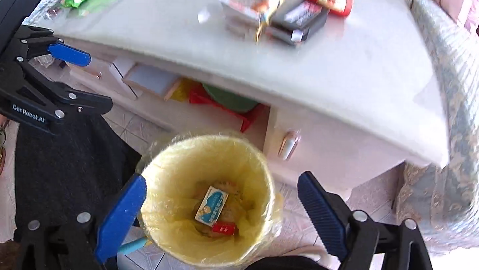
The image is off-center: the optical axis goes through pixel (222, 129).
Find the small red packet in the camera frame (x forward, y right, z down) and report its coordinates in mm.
(489, -1, 289)
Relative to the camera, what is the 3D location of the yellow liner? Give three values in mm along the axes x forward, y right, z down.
(364, 60, 97)
